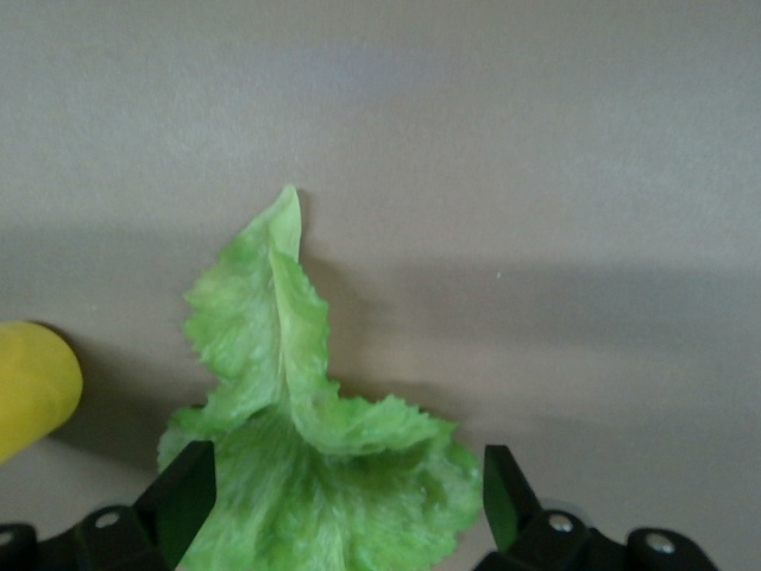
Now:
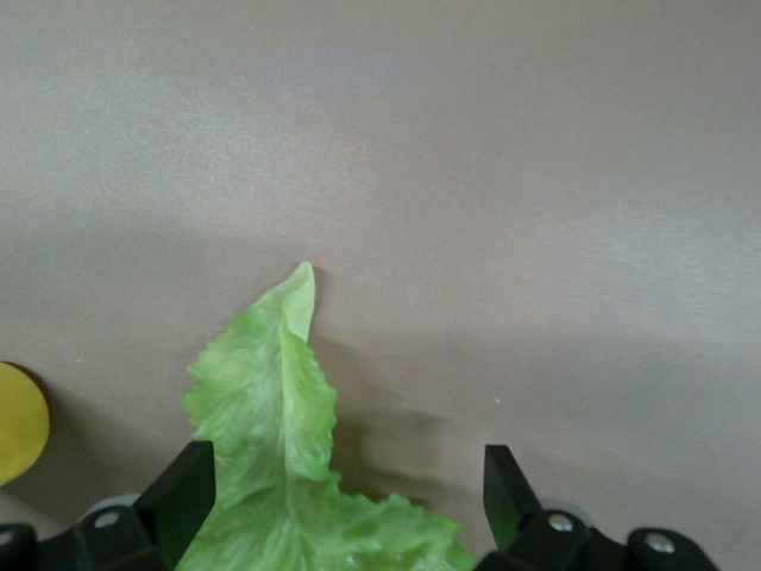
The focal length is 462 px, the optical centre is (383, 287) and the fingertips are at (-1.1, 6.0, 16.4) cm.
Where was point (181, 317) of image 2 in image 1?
[179, 250]
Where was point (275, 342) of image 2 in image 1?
[267, 266]
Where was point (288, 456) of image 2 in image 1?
[288, 371]
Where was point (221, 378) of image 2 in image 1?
[219, 304]
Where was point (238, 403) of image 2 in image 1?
[237, 327]
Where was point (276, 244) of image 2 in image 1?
[261, 170]
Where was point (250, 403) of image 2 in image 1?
[248, 327]
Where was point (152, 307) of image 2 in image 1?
[151, 245]
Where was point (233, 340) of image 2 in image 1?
[226, 268]
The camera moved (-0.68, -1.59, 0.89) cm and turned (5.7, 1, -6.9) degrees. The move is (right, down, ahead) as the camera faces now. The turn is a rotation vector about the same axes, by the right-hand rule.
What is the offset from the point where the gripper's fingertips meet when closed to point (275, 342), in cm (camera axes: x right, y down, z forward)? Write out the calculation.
Match in image 1: (267, 266)
Lens distortion: small
Without the rotation = (267, 266) rotated by (-5.7, -1, 6.9) degrees = (259, 298)
Parallax in y = 298 - 342 = -44 px
Pixels from centre = 298 - 287 = 11 px
Depth = (focal length * move down - pixels from centre * move ahead) / parallax = (462 * (-1.59) - 11 * 0.89) / (-44) = (-734.58 - 9.79) / (-44) = -744.37 / (-44) = 16.9 cm
Right of the camera = (x - centre x) * depth / focal length = (275 - 383) * 16.9 / 462 = -4.0 cm
Down from the camera = (y - centre y) * depth / focal length = (342 - 287) * 16.9 / 462 = 2.0 cm
From the fingertips = (right, down, depth) - fingertips = (-4.0, 2.0, 16.9) - (-1.1, 6.0, 16.4) = (-2.9, -4.0, 0.5) cm
Between the fingers? no
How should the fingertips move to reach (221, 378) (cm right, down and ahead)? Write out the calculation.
Match in image 1: (219, 304)
Lens distortion: small
Without the rotation = (219, 304) rotated by (-5.7, -1, 6.9) degrees = (205, 330)
Parallax in y = 330 - 378 = -48 px
Pixels from centre = 330 - 287 = 43 px
Depth = (focal length * move down - pixels from centre * move ahead) / parallax = (462 * (-1.59) - 43 * 0.89) / (-48) = (-734.58 - 38.27) / (-48) = -772.85 / (-48) = 16.1 cm
Right of the camera = (x - centre x) * depth / focal length = (221 - 383) * 16.1 / 462 = -5.6 cm
Down from the camera = (y - centre y) * depth / focal length = (378 - 287) * 16.1 / 462 = 3.2 cm
From the fingertips = (right, down, depth) - fingertips = (-5.6, 3.2, 16.1) - (-1.1, 6.0, 16.4) = (-4.5, -2.8, -0.3) cm
Between the fingers? no
